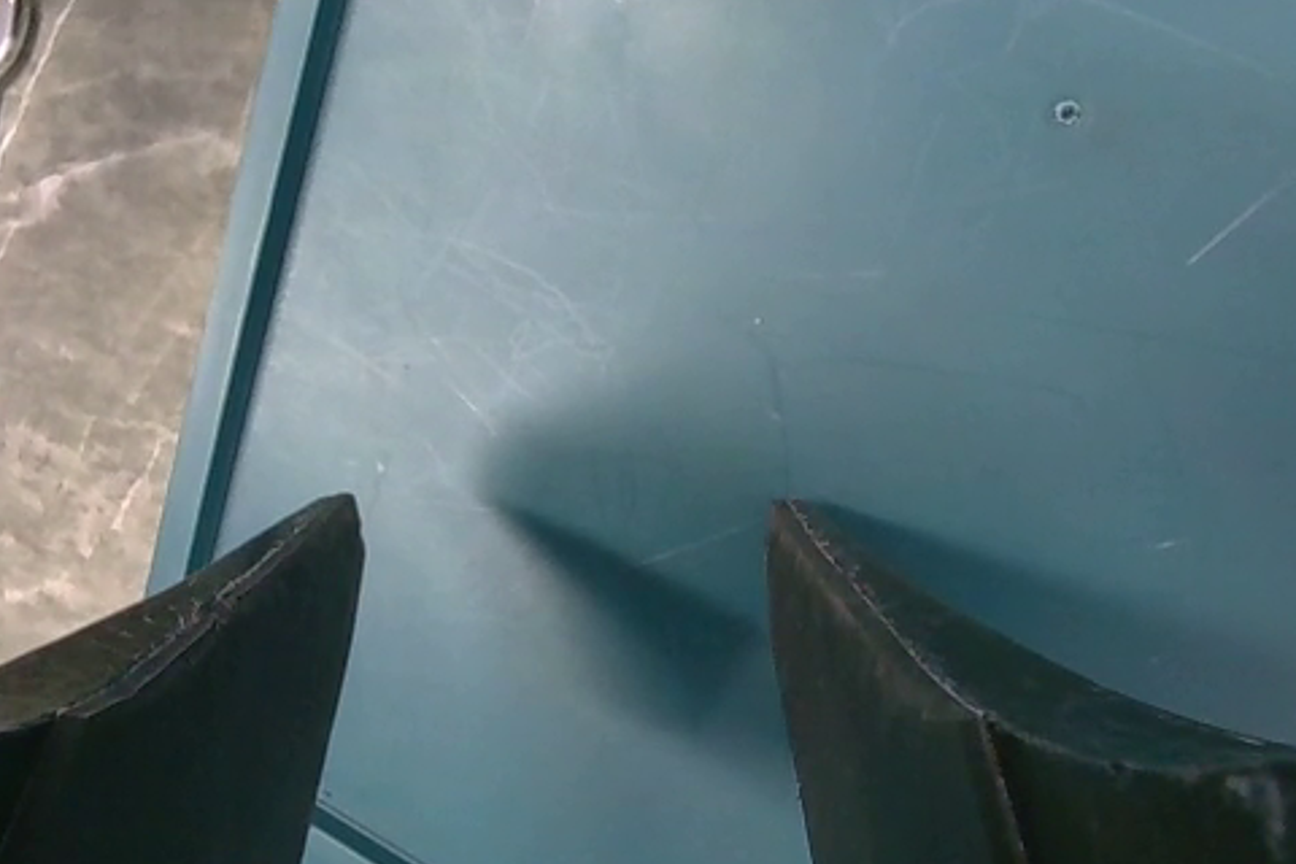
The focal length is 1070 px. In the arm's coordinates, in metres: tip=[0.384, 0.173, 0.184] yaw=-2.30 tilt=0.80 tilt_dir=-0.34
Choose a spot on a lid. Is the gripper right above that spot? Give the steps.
Lid: pixel (846, 155)
Where the gripper would land: (595, 500)
Offset right in the image ≈ 0.037 m
Offset up in the image ≈ 0.050 m
Image right, in the arm's axes = (cos(yaw), sin(yaw)) = (cos(-2.30), sin(-2.30)) = (-0.666, -0.746)
Image up, in the arm's axes = (-sin(yaw), cos(yaw)) = (0.746, -0.666)
Move = offset right × image right + offset up × image up = 0.037 × (-0.666, -0.746) + 0.050 × (0.746, -0.666) = (0.013, -0.061) m
Goal = tip + move = (0.384, 0.173) + (0.013, -0.061) = (0.397, 0.112) m
Distance to move = √(0.013² + (-0.061)²) = 0.062 m
Lined up (within 0.02 m)? 0.062 ≥ 0.02, so no
